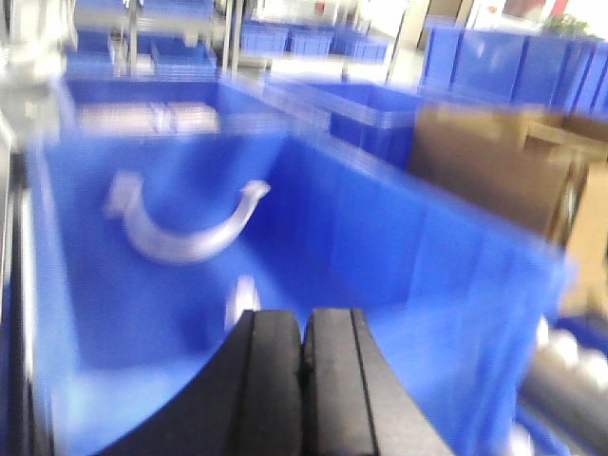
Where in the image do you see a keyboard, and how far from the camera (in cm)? not in frame
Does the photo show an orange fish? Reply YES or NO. NO
Find a blue bin and give the pixel. (x=398, y=247)
What's the straight distance from the surface at (x=259, y=358) over to the surface at (x=153, y=83), in cm? A rough figure will do. 93 centimetres
